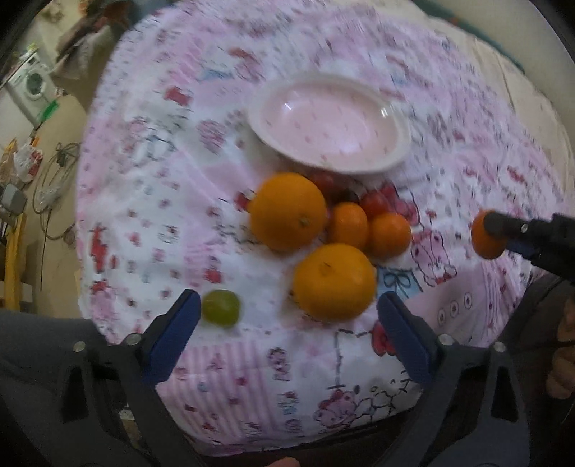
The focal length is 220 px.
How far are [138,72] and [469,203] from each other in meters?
0.547

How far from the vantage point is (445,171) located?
0.771ft

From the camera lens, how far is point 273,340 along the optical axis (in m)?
0.153

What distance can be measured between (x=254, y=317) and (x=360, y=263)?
0.090 meters

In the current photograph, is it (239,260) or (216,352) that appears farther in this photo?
(239,260)

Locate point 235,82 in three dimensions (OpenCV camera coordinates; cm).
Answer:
(-7.5, -20.8, 25.4)

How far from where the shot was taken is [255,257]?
0.596 ft

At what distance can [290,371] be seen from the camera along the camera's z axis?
0.142m

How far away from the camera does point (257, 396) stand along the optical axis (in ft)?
0.433

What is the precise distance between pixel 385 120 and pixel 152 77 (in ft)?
1.166

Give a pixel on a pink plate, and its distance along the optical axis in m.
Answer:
(329, 124), 0.255 m

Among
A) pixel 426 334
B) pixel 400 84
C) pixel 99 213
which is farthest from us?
pixel 400 84

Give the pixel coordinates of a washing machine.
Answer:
(34, 84)

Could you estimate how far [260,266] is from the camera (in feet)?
0.586

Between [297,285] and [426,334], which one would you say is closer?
[426,334]

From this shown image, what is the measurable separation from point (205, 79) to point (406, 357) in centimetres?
36.2

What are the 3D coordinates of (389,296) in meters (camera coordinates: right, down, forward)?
(0.049, 0.033, 0.097)

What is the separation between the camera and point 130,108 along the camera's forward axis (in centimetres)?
21.4

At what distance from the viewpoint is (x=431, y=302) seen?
0.169m
